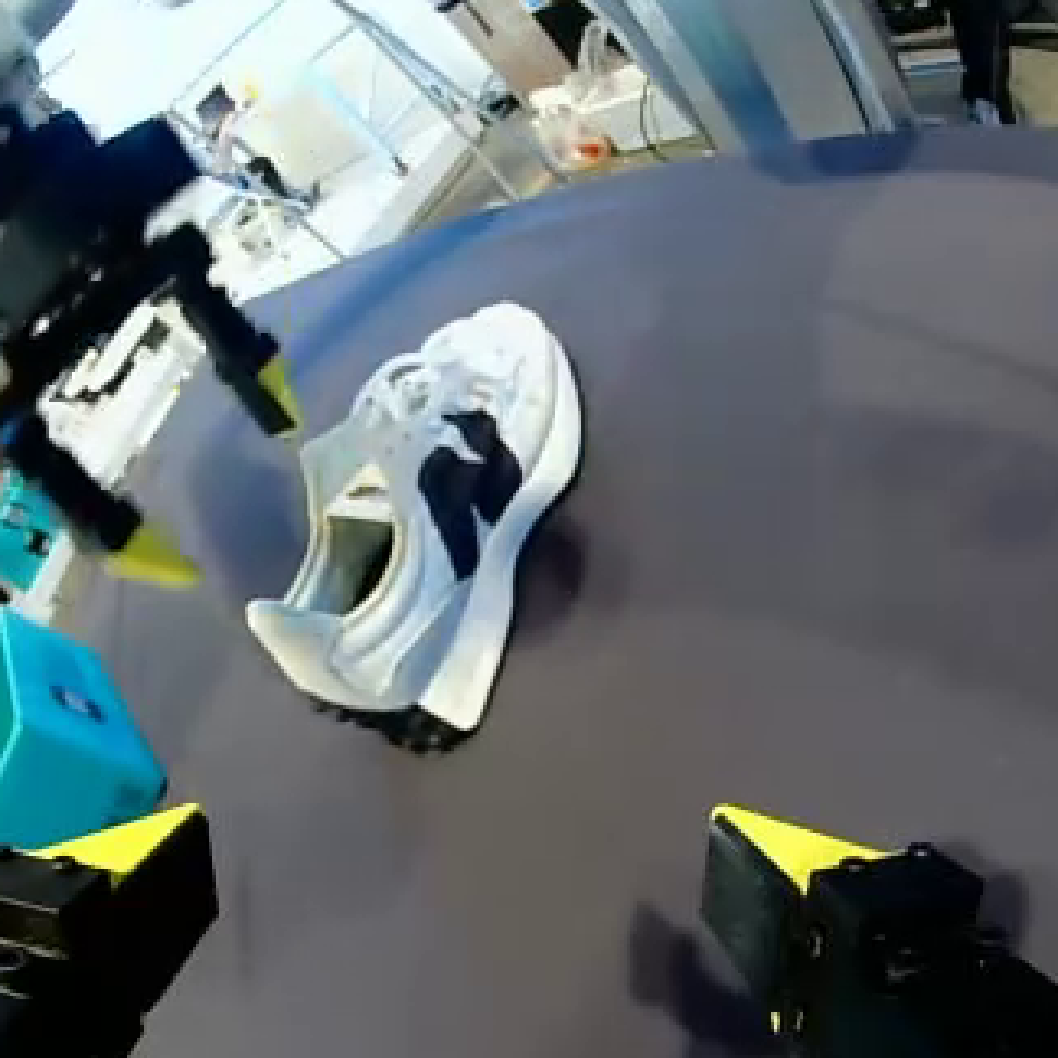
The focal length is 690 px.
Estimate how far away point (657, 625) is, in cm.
31.6
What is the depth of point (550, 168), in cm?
241.6
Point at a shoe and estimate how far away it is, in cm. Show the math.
Location: (455, 445)
Endpoints: (301, 463), (524, 548)
Size in the image = sqrt((524 - 301)^2 + (548 - 463)^2) = 239 px
Actual size: about 13.2 cm
Distance = focal length * actual size / size in the image = 690 * 13.2 / 239 = 38.1 cm
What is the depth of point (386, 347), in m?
0.651
